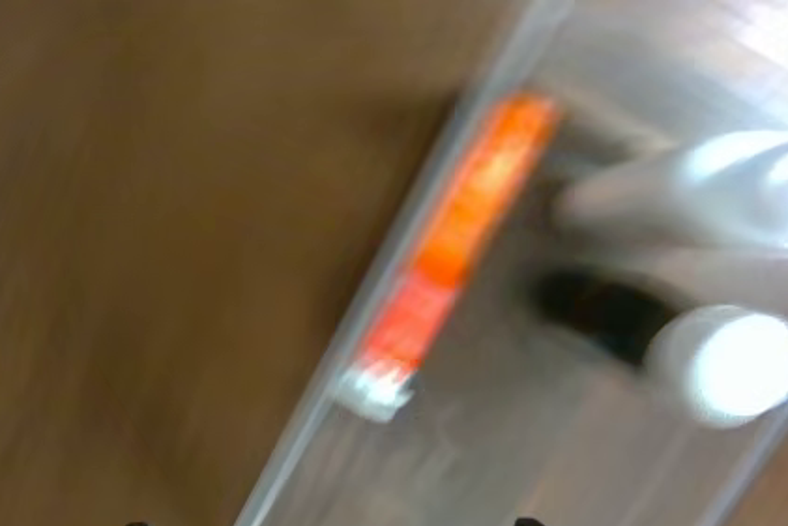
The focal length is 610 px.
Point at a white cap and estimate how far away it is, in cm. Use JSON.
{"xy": [729, 358], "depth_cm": 17.3}
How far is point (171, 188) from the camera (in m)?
0.280
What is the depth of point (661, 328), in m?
0.196
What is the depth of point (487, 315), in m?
0.285
